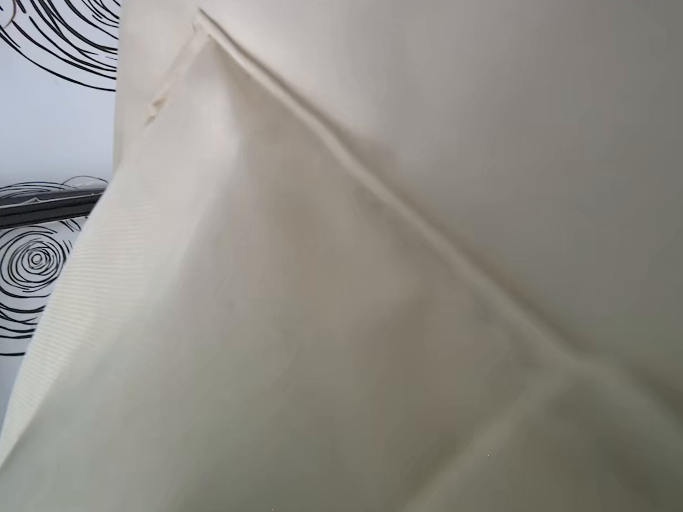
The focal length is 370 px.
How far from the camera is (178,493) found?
0.056 m

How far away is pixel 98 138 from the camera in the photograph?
0.595 m

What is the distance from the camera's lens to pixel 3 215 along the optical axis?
1.990 ft

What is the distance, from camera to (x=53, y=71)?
45.5 cm

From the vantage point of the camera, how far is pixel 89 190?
2.295ft

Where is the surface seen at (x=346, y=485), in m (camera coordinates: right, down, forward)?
(0.000, 0.044, 0.077)

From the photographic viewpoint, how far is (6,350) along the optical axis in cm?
56.0

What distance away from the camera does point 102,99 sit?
0.529 meters

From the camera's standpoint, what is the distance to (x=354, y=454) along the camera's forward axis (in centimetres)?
6.5

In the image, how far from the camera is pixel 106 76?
497 millimetres
